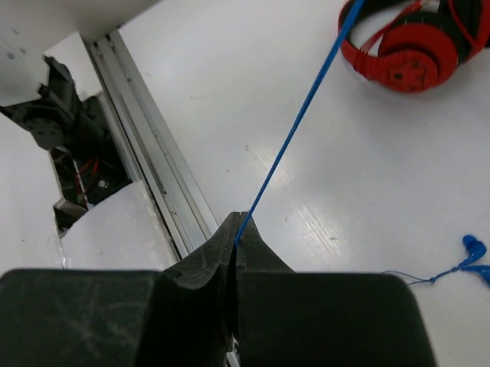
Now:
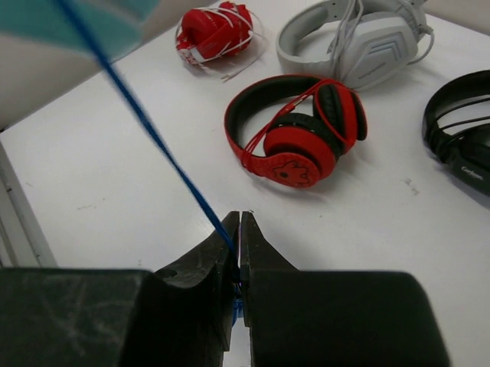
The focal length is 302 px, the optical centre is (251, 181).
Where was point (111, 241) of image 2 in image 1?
[221, 128]
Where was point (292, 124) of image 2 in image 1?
[420, 20]
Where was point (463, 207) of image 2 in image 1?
out of view
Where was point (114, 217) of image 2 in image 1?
[224, 108]
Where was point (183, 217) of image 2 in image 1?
[287, 113]
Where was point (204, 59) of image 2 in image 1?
out of view
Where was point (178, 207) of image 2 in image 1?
[283, 103]
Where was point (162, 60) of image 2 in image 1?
out of view
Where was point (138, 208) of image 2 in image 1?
[246, 101]
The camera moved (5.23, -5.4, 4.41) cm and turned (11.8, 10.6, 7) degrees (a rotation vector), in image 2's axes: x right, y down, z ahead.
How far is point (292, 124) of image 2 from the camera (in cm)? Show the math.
Same point in image 1: (420, 20)
Lens distortion: small
Corrected for the turn = (420, 20) rotated by (-11.8, -10.6, -7) degrees = (329, 88)
Disparity in x = 329 - 292 = 37 px
Pixels from centre = 329 - 251 = 78 px
Depth = (focal length × move right - pixels from centre × move ahead) / disparity = (302 × 5.23 - 78 × 4.41) / 37 = (1579.46 - 343.98) / 37 = 1235.48 / 37 = 33.4 cm
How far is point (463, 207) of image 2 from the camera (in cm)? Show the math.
Same point in image 1: out of view, so can't triangulate
Depth by eye ≈ 33.5 cm
